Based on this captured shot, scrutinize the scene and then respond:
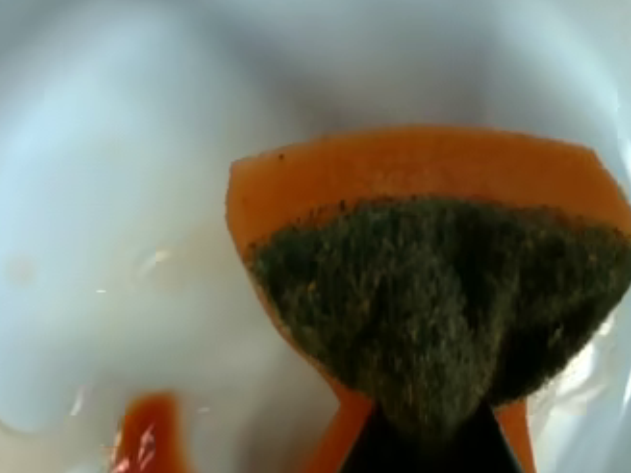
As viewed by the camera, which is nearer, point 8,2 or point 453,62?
point 8,2

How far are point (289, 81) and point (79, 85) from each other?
35 mm

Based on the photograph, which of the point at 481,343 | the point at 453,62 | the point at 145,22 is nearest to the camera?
the point at 481,343

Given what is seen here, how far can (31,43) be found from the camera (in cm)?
9.2

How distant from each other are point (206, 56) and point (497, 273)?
0.063 metres

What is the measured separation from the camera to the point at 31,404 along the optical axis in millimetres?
109

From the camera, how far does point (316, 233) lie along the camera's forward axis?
0.253ft

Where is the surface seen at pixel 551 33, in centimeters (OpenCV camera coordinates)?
(5.1, -4.4, 12.8)

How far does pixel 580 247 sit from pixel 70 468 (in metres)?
0.090

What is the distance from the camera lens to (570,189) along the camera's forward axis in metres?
0.081

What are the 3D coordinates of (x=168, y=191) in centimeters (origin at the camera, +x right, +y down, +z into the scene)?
(-2.4, -0.8, 11.1)

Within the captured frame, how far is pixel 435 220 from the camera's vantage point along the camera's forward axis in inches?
2.96

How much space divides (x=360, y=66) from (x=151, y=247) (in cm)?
5.1

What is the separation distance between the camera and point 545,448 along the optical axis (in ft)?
0.546

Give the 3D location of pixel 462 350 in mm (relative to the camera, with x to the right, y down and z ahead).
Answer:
(18, 14, 75)

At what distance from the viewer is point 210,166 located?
0.114 m

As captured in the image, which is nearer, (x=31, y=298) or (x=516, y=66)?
(x=31, y=298)

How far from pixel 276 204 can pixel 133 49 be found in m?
0.038

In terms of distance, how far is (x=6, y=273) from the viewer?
4.07 inches

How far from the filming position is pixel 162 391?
0.381 feet

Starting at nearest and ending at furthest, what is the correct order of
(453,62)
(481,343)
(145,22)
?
(481,343) → (145,22) → (453,62)

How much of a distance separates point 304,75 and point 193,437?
0.226 feet

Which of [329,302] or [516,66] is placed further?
[516,66]
